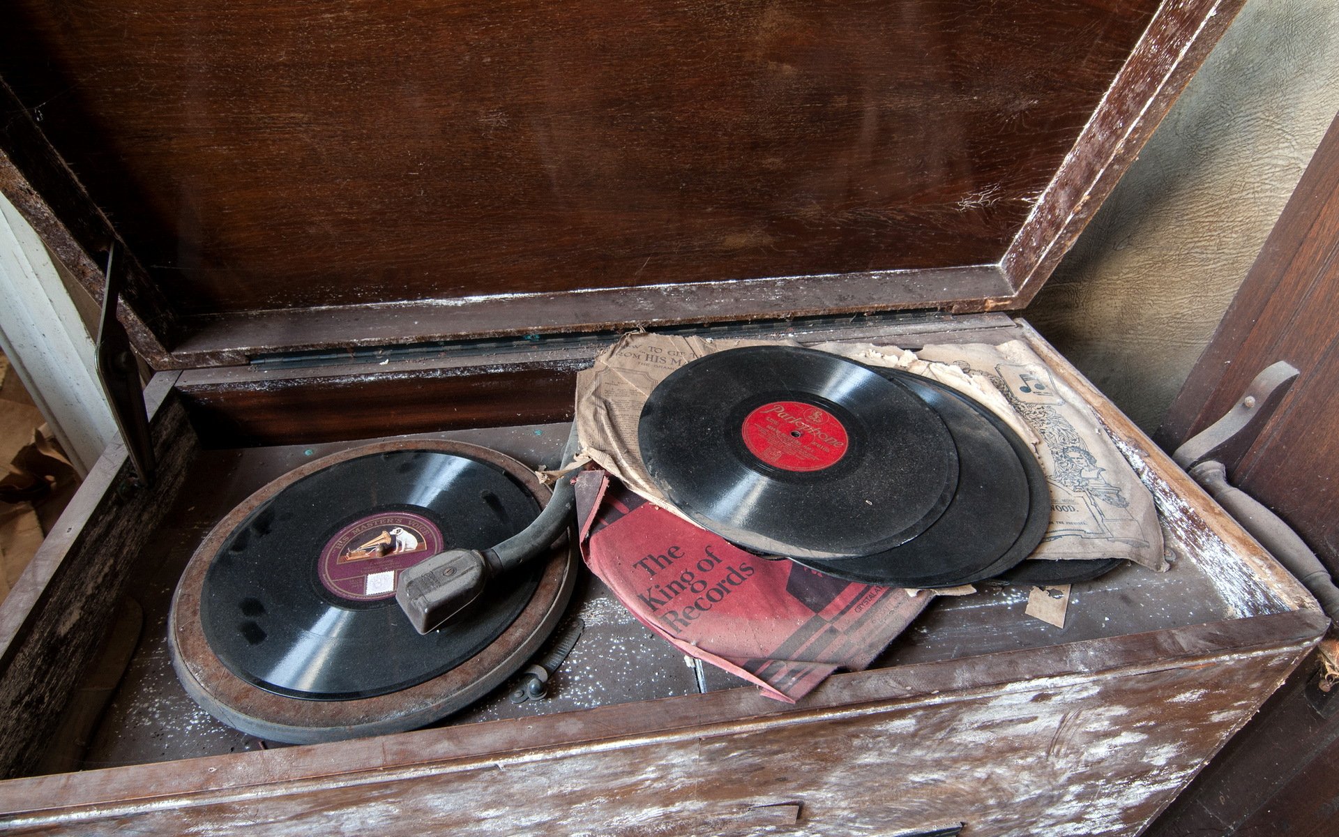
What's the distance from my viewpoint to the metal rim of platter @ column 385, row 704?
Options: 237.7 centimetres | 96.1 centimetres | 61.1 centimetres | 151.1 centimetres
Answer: 61.1 centimetres
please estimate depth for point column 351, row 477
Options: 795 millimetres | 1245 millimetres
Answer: 795 millimetres
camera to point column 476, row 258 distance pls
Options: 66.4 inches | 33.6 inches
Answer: 33.6 inches
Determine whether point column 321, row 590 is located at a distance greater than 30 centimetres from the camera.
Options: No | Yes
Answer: Yes
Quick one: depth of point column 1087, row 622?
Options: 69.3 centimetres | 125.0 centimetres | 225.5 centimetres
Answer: 69.3 centimetres
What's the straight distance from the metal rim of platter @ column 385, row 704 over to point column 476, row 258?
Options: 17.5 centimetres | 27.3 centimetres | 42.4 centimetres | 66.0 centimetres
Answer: 42.4 centimetres
